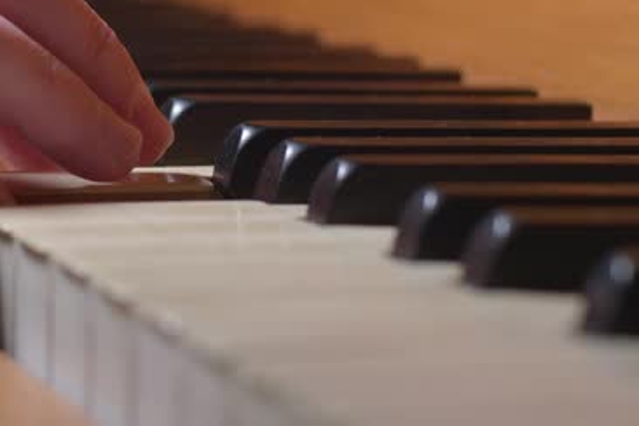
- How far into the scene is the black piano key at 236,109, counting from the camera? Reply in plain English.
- Close to 55.2 cm.
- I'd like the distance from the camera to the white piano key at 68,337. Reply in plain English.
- That's 41.7 cm.
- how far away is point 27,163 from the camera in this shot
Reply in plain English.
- Approximately 51.5 cm.
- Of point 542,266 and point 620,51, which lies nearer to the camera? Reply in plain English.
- point 542,266
